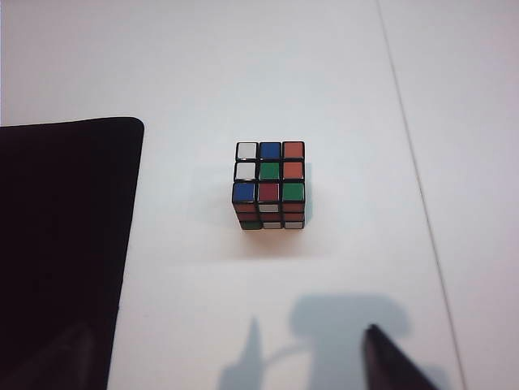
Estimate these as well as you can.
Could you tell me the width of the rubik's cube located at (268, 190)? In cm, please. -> 5.5 cm
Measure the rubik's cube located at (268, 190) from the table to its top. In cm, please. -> 6.1 cm
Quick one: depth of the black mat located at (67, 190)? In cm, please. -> 36.5 cm
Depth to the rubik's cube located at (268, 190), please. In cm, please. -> 28.6 cm
